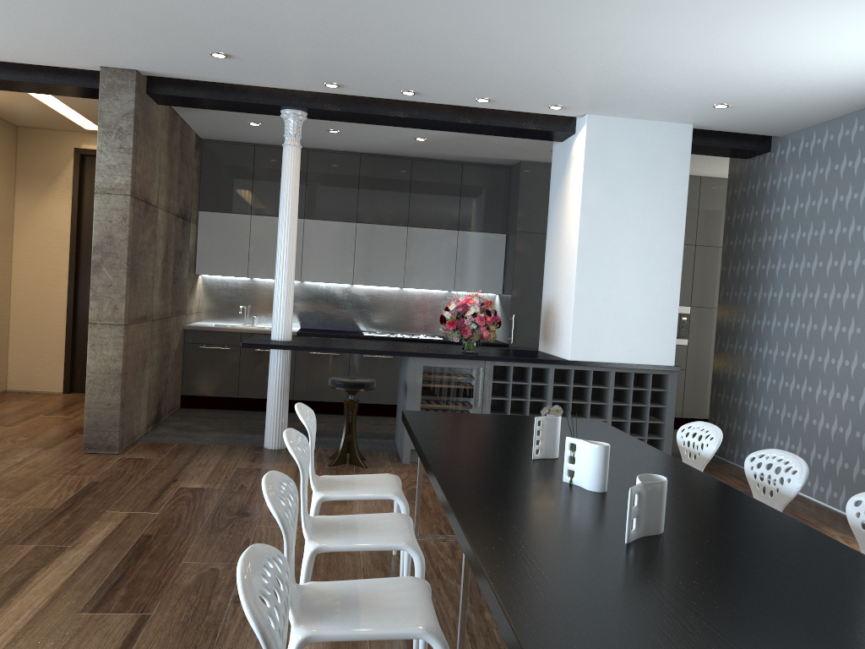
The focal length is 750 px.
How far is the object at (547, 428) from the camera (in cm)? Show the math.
Endpoints: (549, 405), (544, 458)
Physical span ≈ 23.7 cm
Span in the image = √((549 − 544)² + (458 − 405)²) = 53 px
Distance from the camera = focal length × physical span ÷ span in the image = 750 × 23.7 ÷ 53 = 335.4 cm
